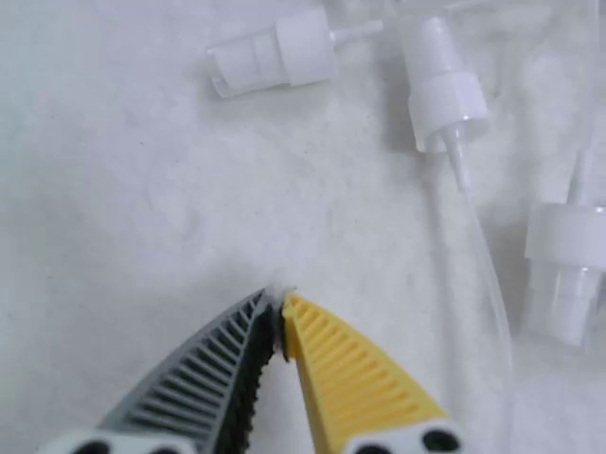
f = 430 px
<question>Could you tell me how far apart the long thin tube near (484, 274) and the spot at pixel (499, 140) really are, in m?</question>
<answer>0.045</answer>
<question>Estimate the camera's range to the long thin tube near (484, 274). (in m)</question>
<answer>0.136</answer>
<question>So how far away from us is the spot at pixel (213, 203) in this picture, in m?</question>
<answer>0.152</answer>
